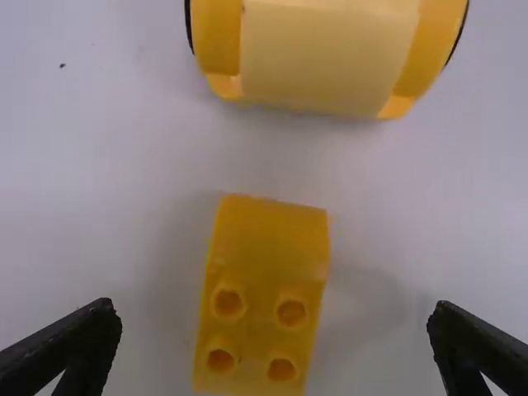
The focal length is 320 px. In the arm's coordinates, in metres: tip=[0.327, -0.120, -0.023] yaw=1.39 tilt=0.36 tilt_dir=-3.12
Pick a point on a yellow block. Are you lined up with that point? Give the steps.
Yellow block: at (262, 264)
Going straight down, the gripper lands at: (272, 317)
Offset right in the picture ≈ -0.002 m
Offset up in the picture ≈ 0.020 m
Picture right, in the arm's axes = (cos(yaw), sin(yaw)) = (cos(1.39), sin(1.39)) = (0.180, 0.984)
Picture up, in the arm's axes = (-sin(yaw), cos(yaw)) = (-0.984, 0.180)
Move = offset right × picture right + offset up × picture up = -0.002 × (0.180, 0.984) + 0.020 × (-0.984, 0.180) = (-0.020, 0.002) m
Goal = tip + move = (0.327, -0.120) + (-0.020, 0.002) = (0.307, -0.118) m
Length of the move = √((-0.020)² + 0.002²) = 0.02010 m
Lined up (within 0.02 m)? 0.02010 ≥ 0.02, so no
